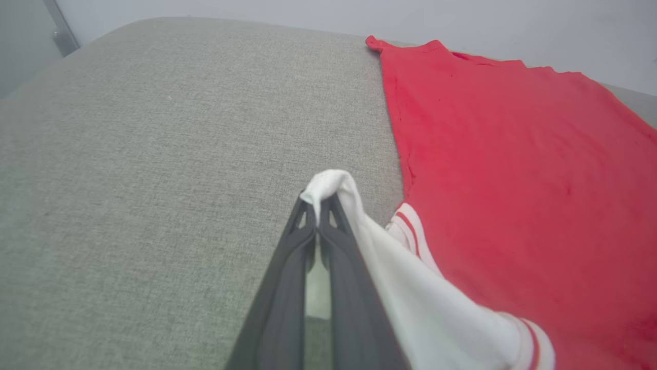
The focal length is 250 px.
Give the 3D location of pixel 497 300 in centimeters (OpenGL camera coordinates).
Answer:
(9.7, -7.0, -13.8)

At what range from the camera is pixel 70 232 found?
5.85 inches

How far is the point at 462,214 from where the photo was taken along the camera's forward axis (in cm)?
17.2

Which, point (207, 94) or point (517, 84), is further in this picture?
point (517, 84)

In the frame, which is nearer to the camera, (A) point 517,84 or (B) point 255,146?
(B) point 255,146

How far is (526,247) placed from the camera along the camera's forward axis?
0.16 m

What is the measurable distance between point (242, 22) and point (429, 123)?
1.078 ft

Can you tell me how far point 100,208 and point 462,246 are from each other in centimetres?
23.4

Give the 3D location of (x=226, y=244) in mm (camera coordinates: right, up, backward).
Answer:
(-60, -41, -152)

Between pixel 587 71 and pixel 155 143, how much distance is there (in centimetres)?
89.1

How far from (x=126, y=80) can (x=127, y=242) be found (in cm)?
18.6

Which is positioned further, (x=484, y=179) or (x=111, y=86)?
(x=111, y=86)

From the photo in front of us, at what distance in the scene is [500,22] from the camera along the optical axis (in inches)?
20.62

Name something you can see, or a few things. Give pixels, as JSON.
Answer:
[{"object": "white sleeve", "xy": [411, 292]}]

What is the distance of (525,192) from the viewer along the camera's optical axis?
191 millimetres

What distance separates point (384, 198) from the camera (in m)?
0.18

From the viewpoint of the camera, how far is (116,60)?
0.27m

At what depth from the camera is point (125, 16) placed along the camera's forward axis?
58.3 centimetres
